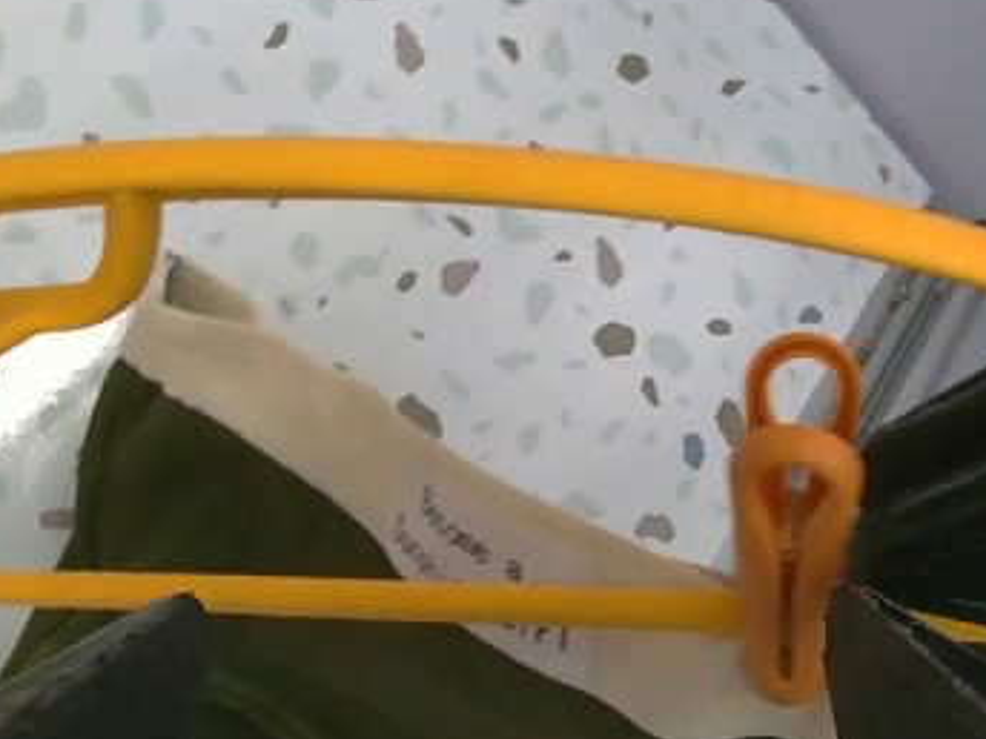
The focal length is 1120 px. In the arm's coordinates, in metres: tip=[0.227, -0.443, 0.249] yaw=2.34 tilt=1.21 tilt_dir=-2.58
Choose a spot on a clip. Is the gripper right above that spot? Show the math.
Clip: pixel (792, 517)
Going straight down, the gripper lands at: (164, 708)
Error right in the picture ≈ 0.030 m
Error up in the picture ≈ 0.012 m
Picture right, in the arm's axes = (cos(yaw), sin(yaw)) = (cos(2.34), sin(2.34)) = (-0.696, 0.718)
Picture up, in the arm's axes = (-sin(yaw), cos(yaw)) = (-0.718, -0.696)
Move = error right · picture right + error up · picture up = 0.030 · (-0.696, 0.718) + 0.012 · (-0.718, -0.696) = (-0.029, 0.013) m
Target = tip + move = (0.227, -0.443) + (-0.029, 0.013) = (0.198, -0.430) m
Length of the move = √((-0.029)² + 0.013²) = 0.032 m
Lined up (within 0.02 m)? 0.032 ≥ 0.02, so no
